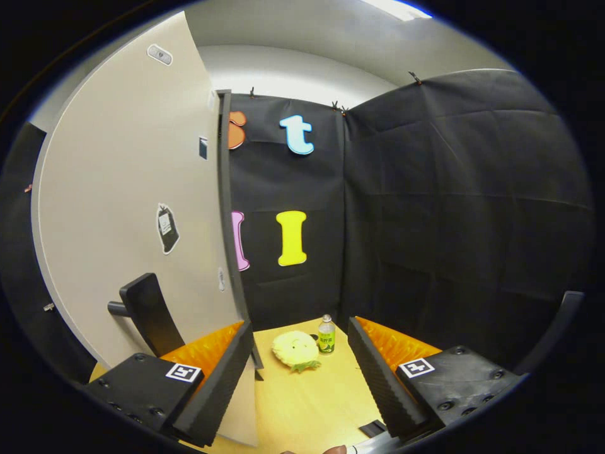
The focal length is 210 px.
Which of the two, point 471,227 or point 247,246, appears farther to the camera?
point 247,246

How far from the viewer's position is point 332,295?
118.2cm

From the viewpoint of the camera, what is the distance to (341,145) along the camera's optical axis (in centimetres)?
110.9

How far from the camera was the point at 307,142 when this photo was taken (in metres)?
1.022

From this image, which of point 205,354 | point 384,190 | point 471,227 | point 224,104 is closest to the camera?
point 205,354

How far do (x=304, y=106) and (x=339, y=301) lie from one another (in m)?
1.376

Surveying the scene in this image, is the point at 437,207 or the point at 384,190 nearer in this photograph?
the point at 437,207

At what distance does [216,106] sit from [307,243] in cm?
86.8

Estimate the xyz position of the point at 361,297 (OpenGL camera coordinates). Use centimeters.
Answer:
(33.3, -45.3, -106.4)

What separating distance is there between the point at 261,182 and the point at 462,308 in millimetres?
1069

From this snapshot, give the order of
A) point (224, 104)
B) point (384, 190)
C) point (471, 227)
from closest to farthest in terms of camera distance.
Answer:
point (224, 104)
point (471, 227)
point (384, 190)

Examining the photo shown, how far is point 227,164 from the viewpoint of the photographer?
0.360 metres

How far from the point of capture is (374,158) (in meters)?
0.916

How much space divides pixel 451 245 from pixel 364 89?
1.382 meters

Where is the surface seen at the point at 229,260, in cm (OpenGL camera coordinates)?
(-14.2, -7.4, -37.8)

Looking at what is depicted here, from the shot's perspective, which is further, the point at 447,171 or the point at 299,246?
the point at 299,246

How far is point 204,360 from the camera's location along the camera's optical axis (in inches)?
3.08

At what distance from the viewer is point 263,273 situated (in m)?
1.001

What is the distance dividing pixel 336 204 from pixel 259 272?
58.5cm

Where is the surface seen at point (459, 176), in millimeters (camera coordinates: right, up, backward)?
(556, 211, -555)

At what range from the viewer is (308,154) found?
1032mm

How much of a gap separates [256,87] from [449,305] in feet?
4.991

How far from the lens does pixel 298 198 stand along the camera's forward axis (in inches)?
40.67
